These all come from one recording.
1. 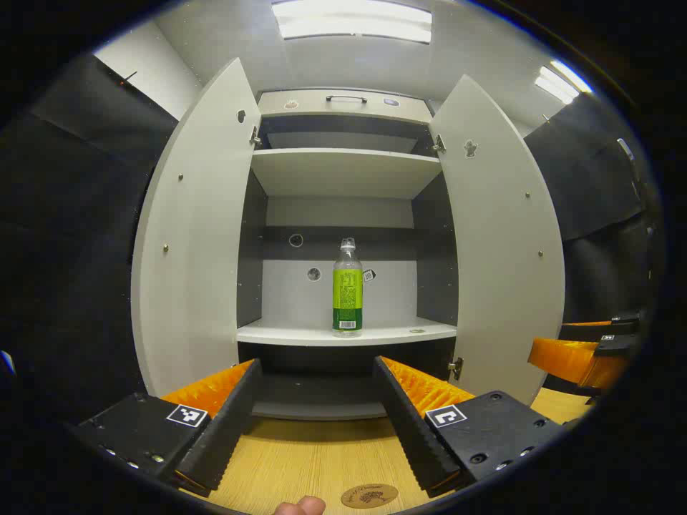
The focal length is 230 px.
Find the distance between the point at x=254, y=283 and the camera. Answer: 541 mm
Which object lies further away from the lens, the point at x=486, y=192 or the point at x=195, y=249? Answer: the point at x=486, y=192
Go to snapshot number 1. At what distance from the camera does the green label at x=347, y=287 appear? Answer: 422 mm
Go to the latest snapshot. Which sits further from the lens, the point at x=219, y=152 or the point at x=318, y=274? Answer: the point at x=318, y=274
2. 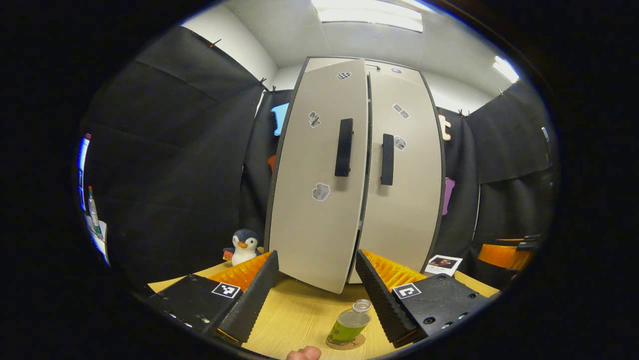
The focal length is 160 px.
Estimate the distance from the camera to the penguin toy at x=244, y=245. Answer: 538 mm
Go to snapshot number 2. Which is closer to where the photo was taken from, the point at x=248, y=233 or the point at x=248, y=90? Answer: the point at x=248, y=233
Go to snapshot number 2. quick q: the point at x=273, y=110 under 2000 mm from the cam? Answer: yes
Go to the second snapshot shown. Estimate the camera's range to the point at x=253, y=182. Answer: 1112 mm
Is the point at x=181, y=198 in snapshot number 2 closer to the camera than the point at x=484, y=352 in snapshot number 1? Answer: no
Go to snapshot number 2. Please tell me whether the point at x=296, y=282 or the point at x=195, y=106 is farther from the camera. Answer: the point at x=195, y=106
